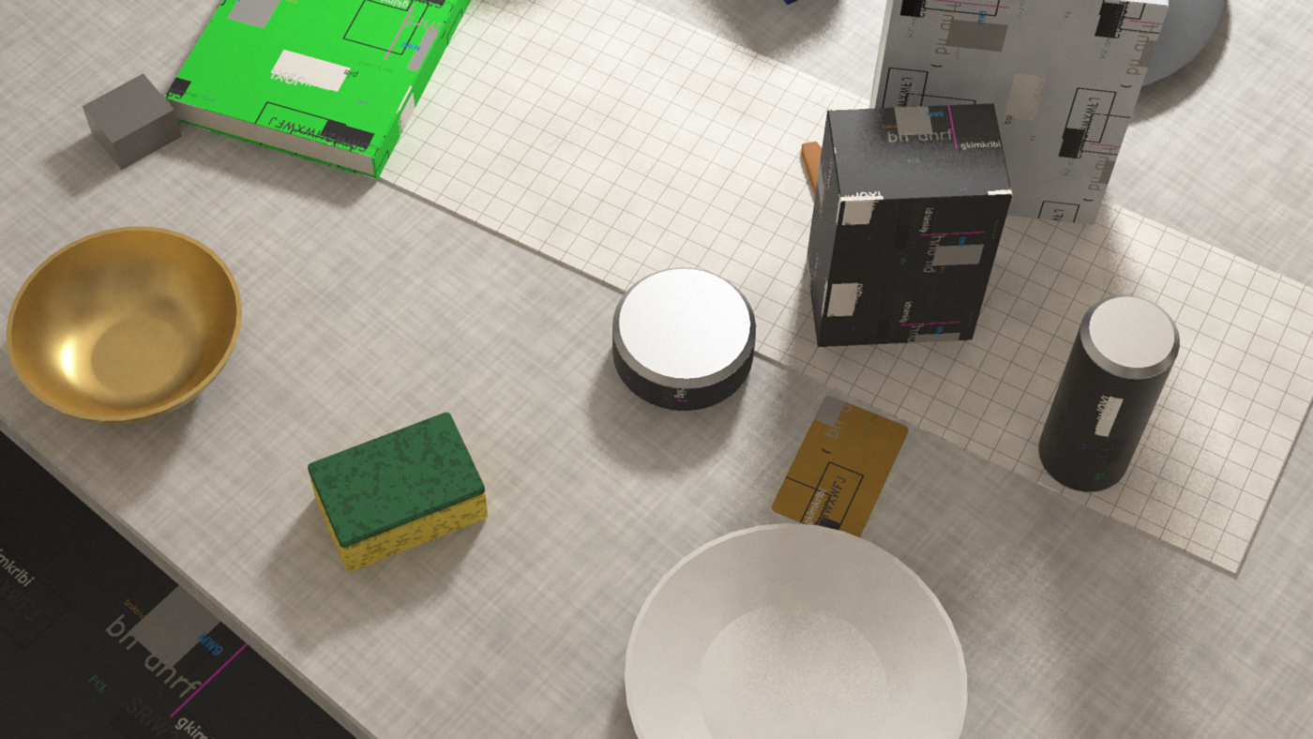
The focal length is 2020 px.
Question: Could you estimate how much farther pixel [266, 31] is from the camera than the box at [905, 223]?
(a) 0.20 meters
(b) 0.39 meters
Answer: a

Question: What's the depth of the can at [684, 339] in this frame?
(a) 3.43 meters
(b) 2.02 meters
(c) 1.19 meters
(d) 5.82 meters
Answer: c

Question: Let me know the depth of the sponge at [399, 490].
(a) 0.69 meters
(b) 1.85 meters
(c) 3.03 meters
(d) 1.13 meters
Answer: d

